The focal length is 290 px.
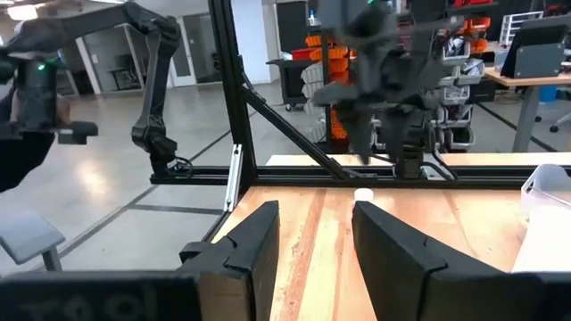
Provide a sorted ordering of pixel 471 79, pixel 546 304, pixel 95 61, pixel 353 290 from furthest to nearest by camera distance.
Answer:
pixel 95 61 → pixel 471 79 → pixel 353 290 → pixel 546 304

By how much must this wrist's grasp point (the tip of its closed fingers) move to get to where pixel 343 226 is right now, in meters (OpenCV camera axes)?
(0.089, 0.096, 0.404)

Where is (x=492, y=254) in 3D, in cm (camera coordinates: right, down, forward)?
(29.7, 13.4, 41.4)

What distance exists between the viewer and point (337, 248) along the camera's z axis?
0.46m

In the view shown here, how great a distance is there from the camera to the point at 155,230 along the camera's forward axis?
2.01 metres

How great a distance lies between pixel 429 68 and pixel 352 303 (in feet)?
0.99

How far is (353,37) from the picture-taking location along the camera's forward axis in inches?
13.31

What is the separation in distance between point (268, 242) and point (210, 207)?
7.376 feet

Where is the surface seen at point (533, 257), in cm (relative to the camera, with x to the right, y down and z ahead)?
(29.7, 11.5, 34.5)

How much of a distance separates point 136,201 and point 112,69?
3853 mm

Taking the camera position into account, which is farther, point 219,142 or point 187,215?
point 219,142

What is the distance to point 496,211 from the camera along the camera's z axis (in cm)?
50.1

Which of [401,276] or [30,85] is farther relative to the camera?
[30,85]

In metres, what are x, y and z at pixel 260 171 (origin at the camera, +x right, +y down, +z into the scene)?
(-0.066, 0.025, 0.715)

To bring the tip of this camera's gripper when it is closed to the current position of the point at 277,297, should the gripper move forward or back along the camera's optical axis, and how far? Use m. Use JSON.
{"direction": "forward", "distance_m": 0.276}

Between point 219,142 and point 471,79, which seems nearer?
point 471,79

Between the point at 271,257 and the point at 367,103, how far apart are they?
0.29 m

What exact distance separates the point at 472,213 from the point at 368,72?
34.0 cm

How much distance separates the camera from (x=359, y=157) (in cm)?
38.2

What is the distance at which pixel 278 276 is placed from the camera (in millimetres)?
419

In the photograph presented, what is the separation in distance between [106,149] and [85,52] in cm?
231.7

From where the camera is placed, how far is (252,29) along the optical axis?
4.68 m

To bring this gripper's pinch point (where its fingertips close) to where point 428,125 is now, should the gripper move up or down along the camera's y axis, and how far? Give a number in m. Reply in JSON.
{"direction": "up", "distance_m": 0.087}

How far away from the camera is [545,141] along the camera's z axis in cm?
258.4

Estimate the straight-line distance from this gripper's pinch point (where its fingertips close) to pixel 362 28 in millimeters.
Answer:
292

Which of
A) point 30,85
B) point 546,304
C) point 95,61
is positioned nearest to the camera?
point 546,304

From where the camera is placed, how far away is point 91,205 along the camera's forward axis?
244.3 centimetres
